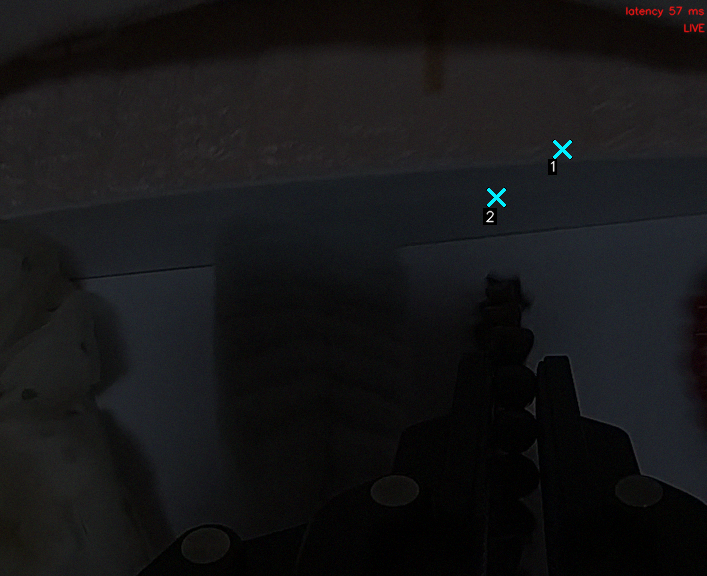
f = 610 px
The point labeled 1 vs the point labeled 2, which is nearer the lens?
point labeled 2
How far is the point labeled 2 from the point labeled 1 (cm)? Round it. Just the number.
5
